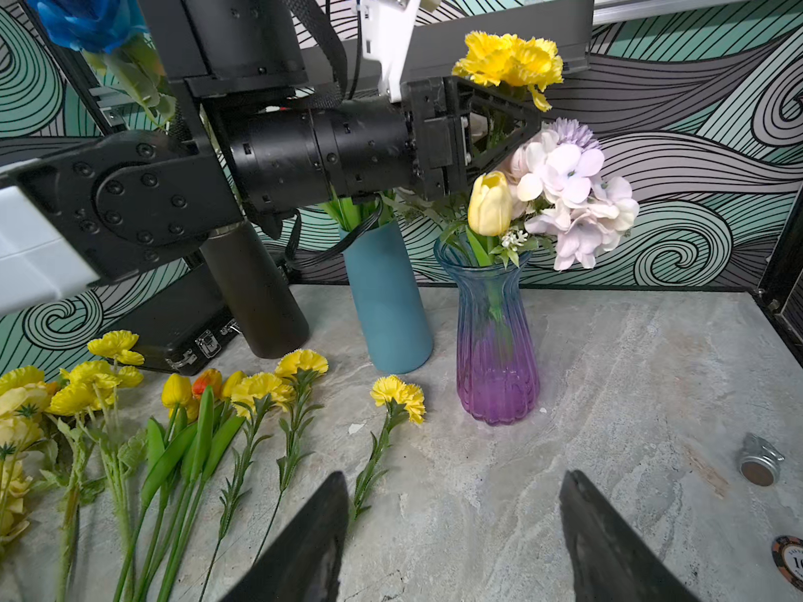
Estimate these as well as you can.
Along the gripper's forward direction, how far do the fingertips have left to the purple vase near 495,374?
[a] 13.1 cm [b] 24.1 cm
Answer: [b] 24.1 cm
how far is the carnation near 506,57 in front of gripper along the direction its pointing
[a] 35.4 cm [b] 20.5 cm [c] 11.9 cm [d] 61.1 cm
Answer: [b] 20.5 cm
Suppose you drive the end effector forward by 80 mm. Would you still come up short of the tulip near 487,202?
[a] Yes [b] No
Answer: [a] Yes
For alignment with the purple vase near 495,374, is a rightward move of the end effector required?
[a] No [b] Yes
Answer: [b] Yes
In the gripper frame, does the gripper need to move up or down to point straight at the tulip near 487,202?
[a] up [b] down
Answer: [a] up
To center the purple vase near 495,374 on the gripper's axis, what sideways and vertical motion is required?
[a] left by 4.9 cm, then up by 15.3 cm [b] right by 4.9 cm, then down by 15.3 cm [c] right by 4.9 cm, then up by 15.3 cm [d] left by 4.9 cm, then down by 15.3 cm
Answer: [b] right by 4.9 cm, then down by 15.3 cm
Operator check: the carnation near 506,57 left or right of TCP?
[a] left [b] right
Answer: [b] right
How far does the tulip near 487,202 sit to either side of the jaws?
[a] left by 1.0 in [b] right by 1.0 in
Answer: [b] right by 1.0 in
